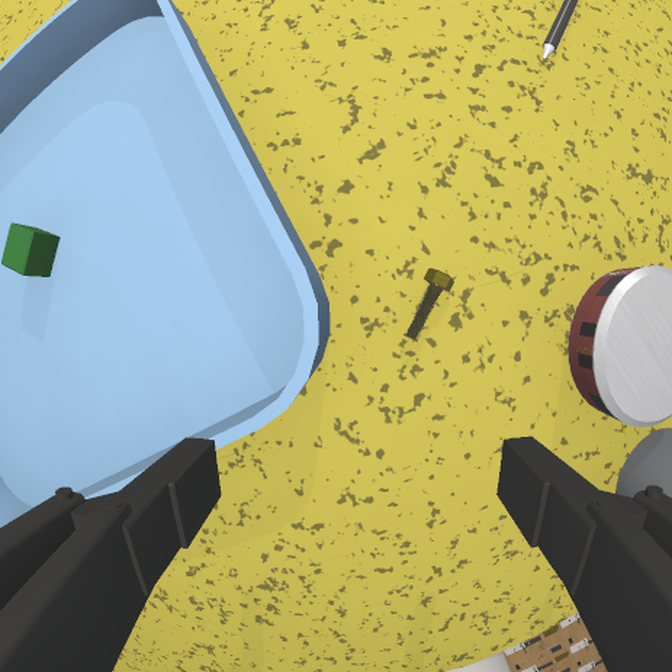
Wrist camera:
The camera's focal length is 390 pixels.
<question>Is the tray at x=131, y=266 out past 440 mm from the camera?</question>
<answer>no</answer>
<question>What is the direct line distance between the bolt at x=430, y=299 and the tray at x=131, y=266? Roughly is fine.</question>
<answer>approximately 16 cm</answer>
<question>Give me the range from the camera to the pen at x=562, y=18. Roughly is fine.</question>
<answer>approximately 16 cm</answer>
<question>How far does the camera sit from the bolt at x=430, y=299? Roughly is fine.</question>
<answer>approximately 18 cm</answer>
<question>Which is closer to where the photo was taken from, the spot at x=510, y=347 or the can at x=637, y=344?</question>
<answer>the can at x=637, y=344</answer>
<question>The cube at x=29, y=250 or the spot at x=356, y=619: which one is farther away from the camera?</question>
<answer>the spot at x=356, y=619</answer>
